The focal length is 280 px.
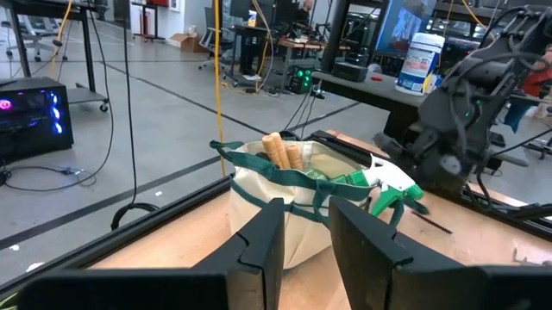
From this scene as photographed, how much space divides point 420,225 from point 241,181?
0.391 m

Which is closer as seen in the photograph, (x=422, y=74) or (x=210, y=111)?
(x=422, y=74)

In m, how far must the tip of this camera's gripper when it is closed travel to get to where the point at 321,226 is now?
0.255

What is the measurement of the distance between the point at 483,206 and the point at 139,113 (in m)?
3.004

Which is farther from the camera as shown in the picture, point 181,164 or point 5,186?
point 181,164

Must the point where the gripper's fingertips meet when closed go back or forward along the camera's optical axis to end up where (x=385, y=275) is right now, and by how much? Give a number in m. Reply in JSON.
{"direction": "back", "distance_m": 0.050}

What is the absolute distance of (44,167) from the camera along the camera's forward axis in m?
1.831

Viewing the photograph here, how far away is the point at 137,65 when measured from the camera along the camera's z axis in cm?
456.8

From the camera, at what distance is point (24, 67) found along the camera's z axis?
7.669 feet

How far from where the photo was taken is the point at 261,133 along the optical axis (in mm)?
3019

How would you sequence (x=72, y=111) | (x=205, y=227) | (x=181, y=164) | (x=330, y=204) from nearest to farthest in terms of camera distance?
(x=330, y=204) < (x=205, y=227) < (x=181, y=164) < (x=72, y=111)

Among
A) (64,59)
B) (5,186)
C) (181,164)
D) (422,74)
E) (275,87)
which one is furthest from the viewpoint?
(275,87)

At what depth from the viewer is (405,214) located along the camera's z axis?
22.34 inches

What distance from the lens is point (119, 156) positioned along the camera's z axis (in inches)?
82.64

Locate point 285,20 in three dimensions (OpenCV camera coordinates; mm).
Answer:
(100, -2043, 4128)

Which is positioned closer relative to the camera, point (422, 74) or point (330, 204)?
point (330, 204)

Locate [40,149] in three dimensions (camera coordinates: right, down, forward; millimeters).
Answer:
(-1683, -58, 1957)

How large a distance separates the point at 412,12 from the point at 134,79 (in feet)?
12.395

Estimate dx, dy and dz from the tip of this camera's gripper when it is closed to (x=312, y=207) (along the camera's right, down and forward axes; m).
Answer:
(0.031, 0.040, 0.225)

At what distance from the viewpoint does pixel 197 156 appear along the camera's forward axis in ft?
7.601

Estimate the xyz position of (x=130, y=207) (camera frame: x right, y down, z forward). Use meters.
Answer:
(-0.676, 0.227, 1.272)

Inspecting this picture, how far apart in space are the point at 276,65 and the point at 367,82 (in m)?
3.937

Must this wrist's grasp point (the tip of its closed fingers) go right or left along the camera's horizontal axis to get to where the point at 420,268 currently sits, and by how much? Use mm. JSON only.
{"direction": "right", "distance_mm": 18}

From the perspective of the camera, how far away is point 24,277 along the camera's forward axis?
293mm

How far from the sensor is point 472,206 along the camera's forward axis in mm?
637

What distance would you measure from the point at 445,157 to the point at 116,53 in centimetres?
538.8

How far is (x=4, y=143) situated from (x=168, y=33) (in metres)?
5.098
